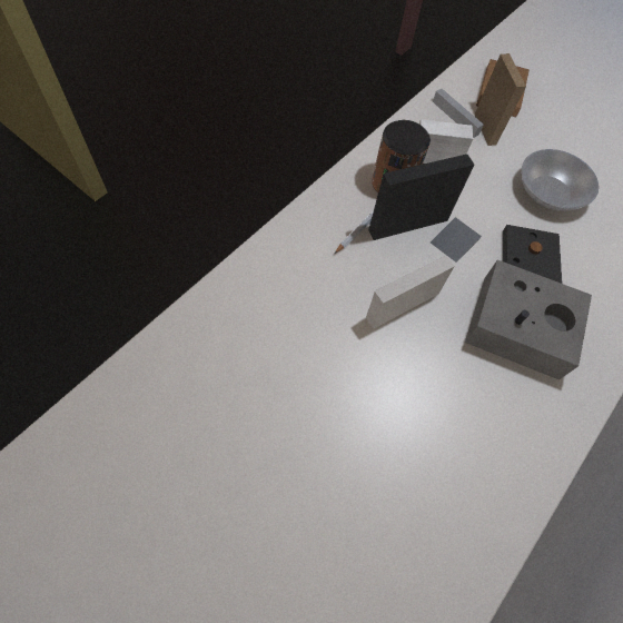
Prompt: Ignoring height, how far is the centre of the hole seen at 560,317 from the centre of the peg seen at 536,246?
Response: 5 inches

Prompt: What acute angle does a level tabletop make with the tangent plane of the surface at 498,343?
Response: 90°

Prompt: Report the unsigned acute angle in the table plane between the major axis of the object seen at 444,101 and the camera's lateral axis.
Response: 54°

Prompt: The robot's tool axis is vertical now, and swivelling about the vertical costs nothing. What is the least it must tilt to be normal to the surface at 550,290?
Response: 0°

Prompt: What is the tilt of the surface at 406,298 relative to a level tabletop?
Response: 90°

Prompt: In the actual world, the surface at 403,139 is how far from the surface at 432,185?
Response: 4 inches

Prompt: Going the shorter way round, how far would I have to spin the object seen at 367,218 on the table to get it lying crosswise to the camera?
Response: 50°

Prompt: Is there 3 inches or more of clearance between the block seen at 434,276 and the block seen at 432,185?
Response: yes

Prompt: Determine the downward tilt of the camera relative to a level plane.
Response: 62°

